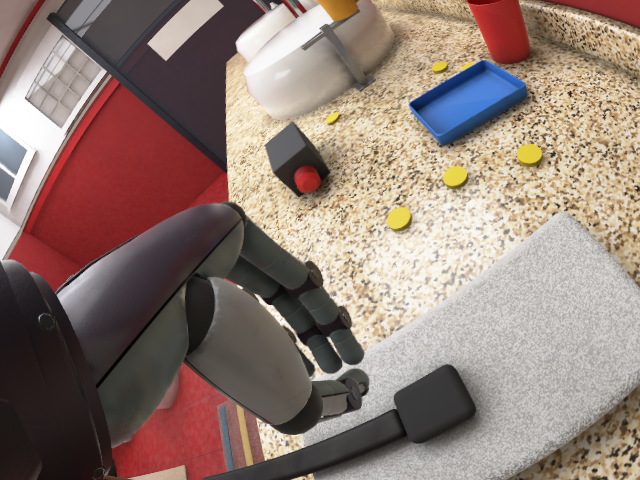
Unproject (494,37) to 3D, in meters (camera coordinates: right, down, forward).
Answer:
(0.309, -0.358, 0.421)

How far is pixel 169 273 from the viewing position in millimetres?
74

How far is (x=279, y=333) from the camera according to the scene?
9.2cm

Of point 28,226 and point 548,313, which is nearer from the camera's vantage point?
point 548,313

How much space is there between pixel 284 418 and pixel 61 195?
13.582ft

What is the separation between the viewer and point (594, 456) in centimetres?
15.6

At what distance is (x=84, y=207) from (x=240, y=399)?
4096mm

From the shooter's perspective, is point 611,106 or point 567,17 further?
point 567,17

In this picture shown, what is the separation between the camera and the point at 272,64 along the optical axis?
0.714m

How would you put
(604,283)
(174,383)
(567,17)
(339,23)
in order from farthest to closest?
(174,383) > (339,23) > (567,17) > (604,283)

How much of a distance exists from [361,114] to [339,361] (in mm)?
581

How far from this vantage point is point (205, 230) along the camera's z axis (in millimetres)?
98

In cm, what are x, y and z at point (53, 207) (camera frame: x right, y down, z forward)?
(-324.4, -39.6, 289.0)

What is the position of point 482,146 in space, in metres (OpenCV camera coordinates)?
(0.238, -0.137, 0.410)

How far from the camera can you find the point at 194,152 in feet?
10.187

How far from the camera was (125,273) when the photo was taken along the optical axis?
2.55 inches

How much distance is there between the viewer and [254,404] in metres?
0.087

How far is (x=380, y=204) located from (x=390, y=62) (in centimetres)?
46.0

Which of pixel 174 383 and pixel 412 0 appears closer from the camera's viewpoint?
pixel 412 0

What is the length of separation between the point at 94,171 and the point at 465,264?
3.734 meters

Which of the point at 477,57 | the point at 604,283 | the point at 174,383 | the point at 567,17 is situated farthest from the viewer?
the point at 174,383

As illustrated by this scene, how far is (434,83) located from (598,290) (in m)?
0.505

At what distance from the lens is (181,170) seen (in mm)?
3190
